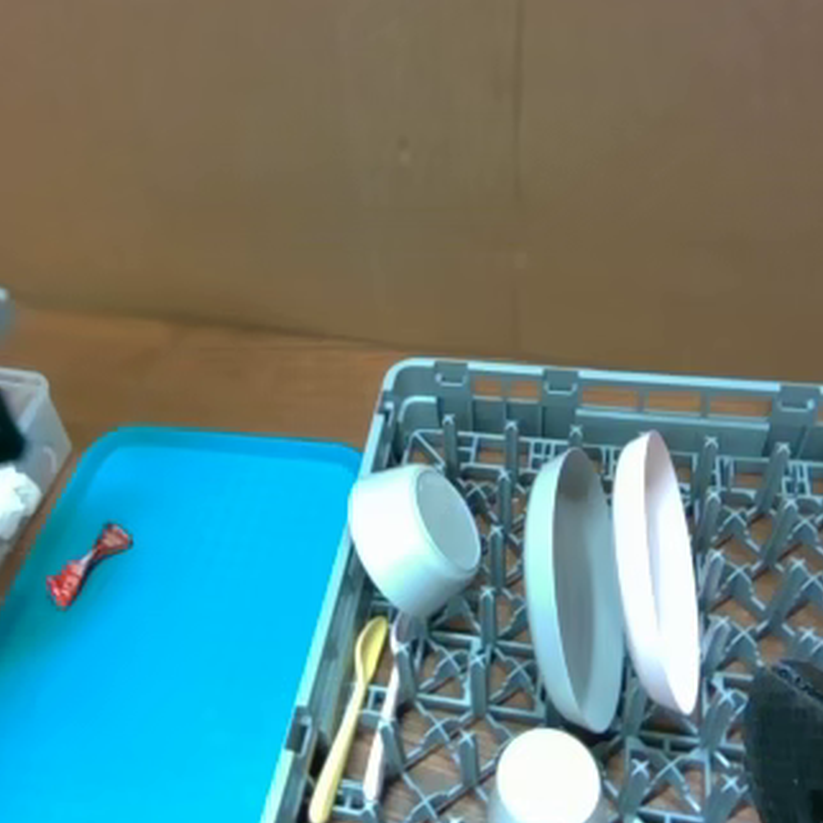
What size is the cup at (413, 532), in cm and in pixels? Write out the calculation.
Real span ≈ 10.4 cm
Edges: (379, 473), (450, 597)
Span in the image = sqrt((450 - 379)^2 + (597 - 473)^2) = 143 px
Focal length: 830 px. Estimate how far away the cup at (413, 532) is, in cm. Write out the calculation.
Depth = focal length * real span / span in the image = 830 * 10.4 / 143 = 60.4 cm
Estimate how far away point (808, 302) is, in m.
0.713
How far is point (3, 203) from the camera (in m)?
0.953
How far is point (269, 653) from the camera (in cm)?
67.7
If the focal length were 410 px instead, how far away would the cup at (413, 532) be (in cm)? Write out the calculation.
Depth = focal length * real span / span in the image = 410 * 10.4 / 143 = 29.8 cm
